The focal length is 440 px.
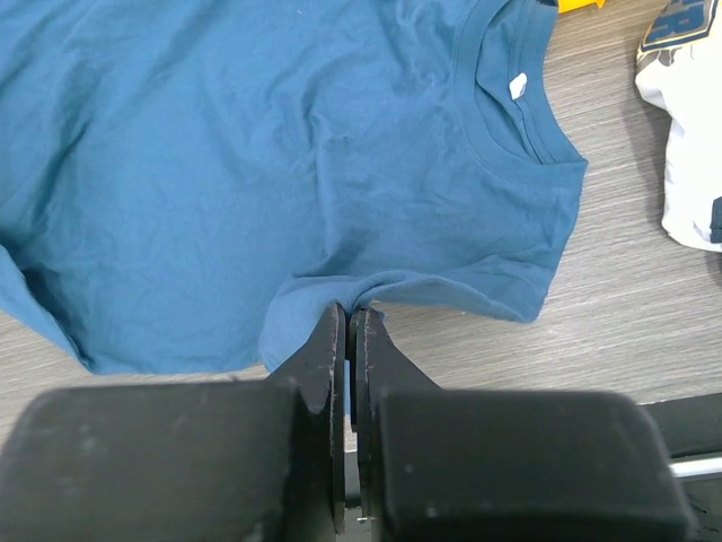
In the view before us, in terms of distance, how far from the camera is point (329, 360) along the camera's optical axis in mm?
99

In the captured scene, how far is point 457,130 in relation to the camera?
363 millimetres

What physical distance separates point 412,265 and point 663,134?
224 mm

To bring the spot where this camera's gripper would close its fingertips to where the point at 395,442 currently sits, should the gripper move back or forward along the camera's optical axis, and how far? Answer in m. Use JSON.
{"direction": "back", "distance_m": 0.111}

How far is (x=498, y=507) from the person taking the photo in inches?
1.15

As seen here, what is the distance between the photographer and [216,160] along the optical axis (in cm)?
40.8

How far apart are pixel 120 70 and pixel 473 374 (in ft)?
1.46

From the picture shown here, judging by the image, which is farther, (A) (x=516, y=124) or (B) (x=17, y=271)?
(B) (x=17, y=271)

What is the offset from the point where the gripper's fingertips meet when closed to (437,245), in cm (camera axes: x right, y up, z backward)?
(6.3, 3.8, -21.0)

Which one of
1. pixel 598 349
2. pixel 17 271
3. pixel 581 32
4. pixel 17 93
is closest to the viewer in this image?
pixel 598 349

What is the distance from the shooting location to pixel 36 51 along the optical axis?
46.4 cm

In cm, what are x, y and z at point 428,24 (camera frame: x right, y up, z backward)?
(5.5, 20.8, -37.2)

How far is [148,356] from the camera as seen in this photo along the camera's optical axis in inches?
15.60

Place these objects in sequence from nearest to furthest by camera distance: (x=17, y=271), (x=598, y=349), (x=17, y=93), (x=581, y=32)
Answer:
(x=598, y=349) → (x=581, y=32) → (x=17, y=271) → (x=17, y=93)

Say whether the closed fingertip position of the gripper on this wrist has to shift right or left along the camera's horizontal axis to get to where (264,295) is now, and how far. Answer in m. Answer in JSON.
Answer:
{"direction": "left", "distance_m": 0.083}

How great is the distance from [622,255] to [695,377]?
0.10m

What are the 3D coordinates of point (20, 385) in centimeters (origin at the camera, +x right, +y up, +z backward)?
(-33.0, -11.1, -42.2)

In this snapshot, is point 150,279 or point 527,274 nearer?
point 527,274

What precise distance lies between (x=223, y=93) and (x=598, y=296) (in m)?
0.37

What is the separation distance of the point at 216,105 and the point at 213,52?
0.185ft

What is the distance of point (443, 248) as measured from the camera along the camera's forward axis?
35.8 centimetres

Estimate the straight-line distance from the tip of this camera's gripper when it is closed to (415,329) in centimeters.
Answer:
21.9

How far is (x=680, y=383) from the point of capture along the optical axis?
12.63 inches

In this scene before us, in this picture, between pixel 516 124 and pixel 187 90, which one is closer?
pixel 516 124

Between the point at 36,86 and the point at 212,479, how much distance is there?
58.2 centimetres

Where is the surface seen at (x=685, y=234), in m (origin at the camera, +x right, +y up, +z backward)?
(0.237, 0.026, -0.320)

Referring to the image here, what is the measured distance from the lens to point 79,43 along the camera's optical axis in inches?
17.70
